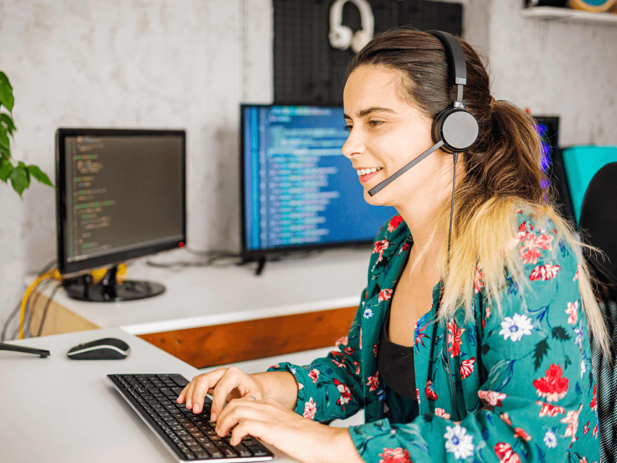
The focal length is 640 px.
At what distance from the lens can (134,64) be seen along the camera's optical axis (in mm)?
2064

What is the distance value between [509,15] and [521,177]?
1.90m

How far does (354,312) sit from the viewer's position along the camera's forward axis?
1.87 metres

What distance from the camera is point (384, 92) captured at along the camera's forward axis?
1010 millimetres

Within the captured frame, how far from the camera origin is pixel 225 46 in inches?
87.8

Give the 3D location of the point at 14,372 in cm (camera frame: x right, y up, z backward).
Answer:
(-49, -23, -103)

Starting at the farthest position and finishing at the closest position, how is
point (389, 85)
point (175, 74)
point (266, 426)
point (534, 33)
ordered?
1. point (534, 33)
2. point (175, 74)
3. point (389, 85)
4. point (266, 426)

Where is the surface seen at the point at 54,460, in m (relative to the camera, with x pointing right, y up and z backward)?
(-0.30, -0.27, -0.73)

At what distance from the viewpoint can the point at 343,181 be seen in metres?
2.23

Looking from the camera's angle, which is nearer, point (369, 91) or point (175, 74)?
point (369, 91)

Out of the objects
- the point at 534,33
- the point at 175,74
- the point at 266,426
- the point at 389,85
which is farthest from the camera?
the point at 534,33

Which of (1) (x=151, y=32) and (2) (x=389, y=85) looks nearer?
(2) (x=389, y=85)

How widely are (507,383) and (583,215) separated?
37 cm

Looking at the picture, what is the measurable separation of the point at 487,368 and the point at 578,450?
0.18 meters

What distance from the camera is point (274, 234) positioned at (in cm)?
212

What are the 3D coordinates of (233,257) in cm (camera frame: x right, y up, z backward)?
(-27, -9, -228)

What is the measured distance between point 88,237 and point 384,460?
3.74ft

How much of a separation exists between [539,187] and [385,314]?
12.7 inches

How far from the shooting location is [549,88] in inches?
111

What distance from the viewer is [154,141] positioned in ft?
5.99

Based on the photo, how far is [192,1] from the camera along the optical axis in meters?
2.15

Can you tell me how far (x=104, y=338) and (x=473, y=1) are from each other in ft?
7.15
